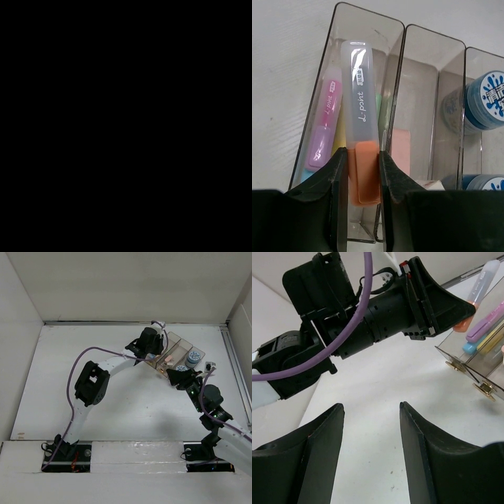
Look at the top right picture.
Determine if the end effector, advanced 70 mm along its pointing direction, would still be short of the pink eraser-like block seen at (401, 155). no
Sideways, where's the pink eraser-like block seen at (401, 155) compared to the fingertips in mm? right by 34
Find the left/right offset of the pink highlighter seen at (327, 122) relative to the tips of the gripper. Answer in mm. left by 43
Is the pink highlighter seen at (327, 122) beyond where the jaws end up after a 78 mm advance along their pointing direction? no
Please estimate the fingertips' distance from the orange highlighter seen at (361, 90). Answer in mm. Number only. 44
